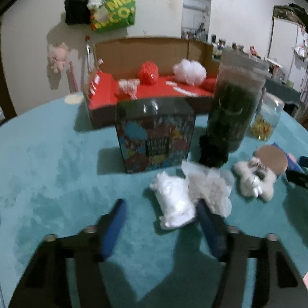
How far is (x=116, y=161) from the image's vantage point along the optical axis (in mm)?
165

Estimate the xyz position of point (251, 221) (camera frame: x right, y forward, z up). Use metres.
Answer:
(0.095, 0.107, -0.065)

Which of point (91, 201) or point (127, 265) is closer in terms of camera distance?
point (127, 265)

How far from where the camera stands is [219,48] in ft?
3.134

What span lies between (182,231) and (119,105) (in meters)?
0.125

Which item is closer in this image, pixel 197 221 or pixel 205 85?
pixel 197 221

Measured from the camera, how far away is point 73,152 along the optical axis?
0.582 ft

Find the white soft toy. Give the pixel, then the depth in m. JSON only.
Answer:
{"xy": [176, 205], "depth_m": 0.105}

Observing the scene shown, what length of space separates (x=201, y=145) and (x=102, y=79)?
1.005 feet

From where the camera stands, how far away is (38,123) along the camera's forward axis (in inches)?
9.97

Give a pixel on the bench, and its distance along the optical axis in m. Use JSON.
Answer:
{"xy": [42, 166], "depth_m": 0.160}

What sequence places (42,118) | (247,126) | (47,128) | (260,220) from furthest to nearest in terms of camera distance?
(42,118) → (47,128) → (247,126) → (260,220)

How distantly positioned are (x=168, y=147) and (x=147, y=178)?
3.9 cm

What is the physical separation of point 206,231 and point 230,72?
0.491ft

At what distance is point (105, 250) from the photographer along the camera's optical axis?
0.062 meters

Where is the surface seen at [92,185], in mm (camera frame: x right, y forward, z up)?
(-65, 140, -32)

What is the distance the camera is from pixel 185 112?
117 mm

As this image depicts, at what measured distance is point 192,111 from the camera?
0.118 metres

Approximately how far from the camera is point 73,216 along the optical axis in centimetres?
11.4
